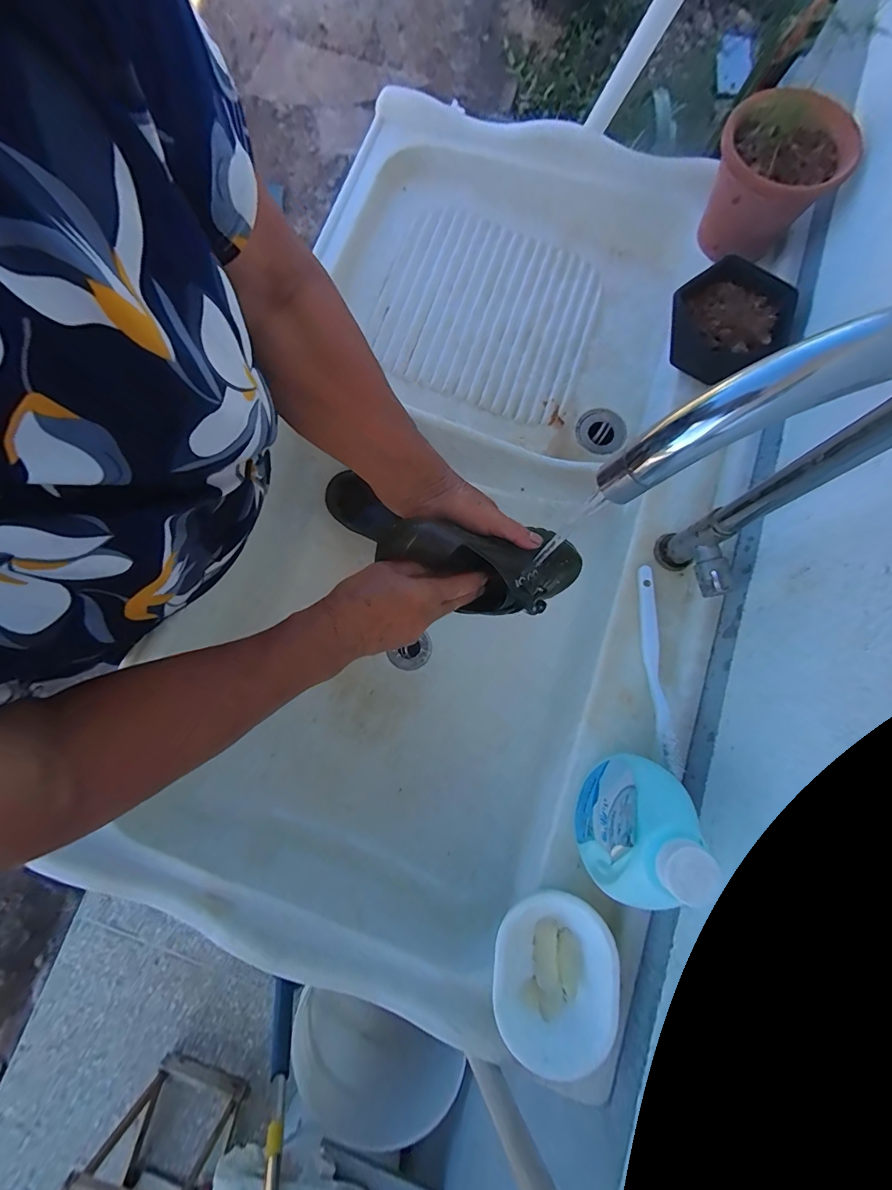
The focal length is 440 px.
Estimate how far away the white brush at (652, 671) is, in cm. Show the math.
Edges: (640, 567), (671, 773)
Actual size across the view ~ 20.5 cm
Size in the image = sqrt((671 - 640)**2 + (773 - 567)**2) = 208 px
Distance = focal length * actual size / size in the image = 440 * 20.5 / 208 = 43.4 cm
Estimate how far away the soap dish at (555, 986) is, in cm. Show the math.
Edges: (555, 890), (555, 1082)
Actual size across the view ~ 16.5 cm
Size in the image = 1082 - 890 = 192 px
Distance = focal length * actual size / size in the image = 440 * 16.5 / 192 = 37.8 cm
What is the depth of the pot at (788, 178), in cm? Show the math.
Edges: (699, 248), (849, 111)
Actual size across the view ~ 22.8 cm
Size in the image = sqrt((849 - 699)**2 + (248 - 111)**2) = 203 px
Distance = focal length * actual size / size in the image = 440 * 22.8 / 203 = 49.4 cm
